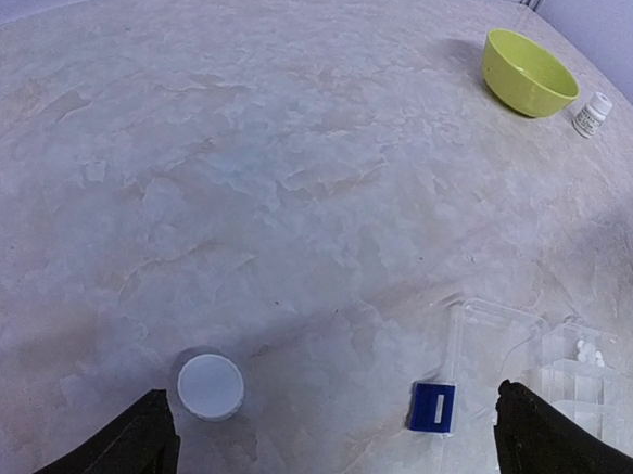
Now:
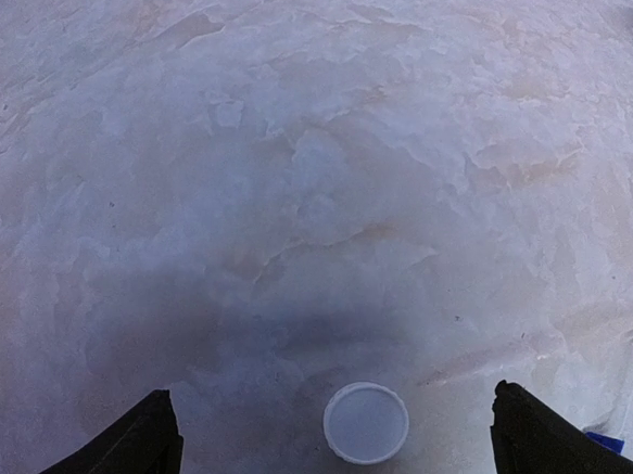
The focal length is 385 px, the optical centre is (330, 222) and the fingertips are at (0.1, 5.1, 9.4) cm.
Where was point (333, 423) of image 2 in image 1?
[185, 390]
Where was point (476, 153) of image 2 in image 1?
[286, 179]
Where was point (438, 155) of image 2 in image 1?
[254, 185]
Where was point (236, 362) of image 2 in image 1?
[111, 355]
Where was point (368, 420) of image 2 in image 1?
[211, 384]
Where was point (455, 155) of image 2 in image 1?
[269, 183]
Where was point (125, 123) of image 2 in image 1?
[18, 184]
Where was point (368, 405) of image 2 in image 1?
[210, 373]
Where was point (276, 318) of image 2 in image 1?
[137, 317]
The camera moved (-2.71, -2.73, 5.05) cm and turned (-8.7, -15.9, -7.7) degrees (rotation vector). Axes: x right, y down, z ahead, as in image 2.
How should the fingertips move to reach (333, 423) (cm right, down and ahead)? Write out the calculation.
Same point in image 1: (185, 390)
Lens distortion: significant, but it mostly cancels in the depth
Without the rotation = (185, 390) rotated by (8.7, 15.9, 7.7) degrees = (287, 304)
Disparity in y = 304 - 423 = -119 px
Pixels from centre = 304 - 222 = 82 px
Depth = (focal length * move down - pixels from centre * move ahead) / disparity = (385 * (-2.73) - 82 * 5.05) / (-119) = (-1051.05 - 414.1) / (-119) = -1465.15 / (-119) = 12.3 cm
Right of the camera ≈ 0.1 cm
Down from the camera ≈ 7.1 cm
Offset = (right, down, depth) - fingertips = (0.1, 7.1, 12.3) - (0.1, 5.1, 9.4) = (0.0, 2.0, 2.9) cm
Between the fingers? no
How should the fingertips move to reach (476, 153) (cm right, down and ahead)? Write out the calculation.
Same point in image 1: (286, 179)
Lens distortion: too large to triangulate
Depth ≈ 17.5 cm
Right of the camera ≈ 7.1 cm
Down from the camera ≈ -3.4 cm
Offset = (right, down, depth) - fingertips = (7.1, -3.4, 17.5) - (0.1, 5.1, 9.4) = (7.0, -8.5, 8.1) cm
Between the fingers? no
